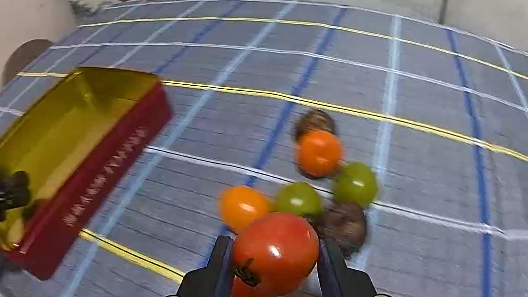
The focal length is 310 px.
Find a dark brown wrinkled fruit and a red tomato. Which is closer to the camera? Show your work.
Dark brown wrinkled fruit: pixel (342, 222), depth ≈ 19.9 cm
Red tomato: pixel (276, 251), depth ≈ 10.4 cm
Depths: 10.4 < 19.9
Answer: red tomato
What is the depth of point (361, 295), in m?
0.08
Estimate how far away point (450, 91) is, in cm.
33.5
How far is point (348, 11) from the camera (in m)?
0.51
